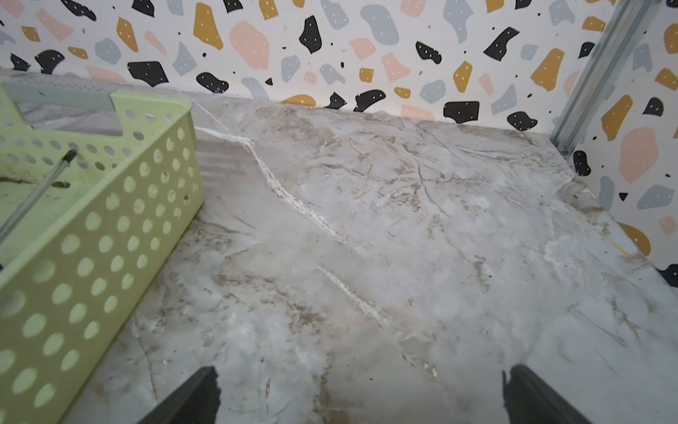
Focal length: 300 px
How far does the camera sit from the point at (526, 183) (centimetres)? Answer: 32.6
Need depth of the point at (532, 36) from the camera. Report lengths in centimetres. Answer: 38.7
Find the depth of the point at (73, 137). Report lengths in centimetres. Answer: 26.0
Okay, the point at (234, 236) versus the point at (118, 3): which one's closer to the camera? Answer: point at (234, 236)
I'm trying to tell which is farther from the camera, the point at (62, 294) or the point at (238, 38). Answer: point at (238, 38)
how far the point at (73, 137) from the point at (238, 38)
Report lengths in centimetres. Answer: 26.5
Please estimate how far the point at (532, 36) lies from the point at (234, 236). Report lengths in centimetres. Answer: 45.2
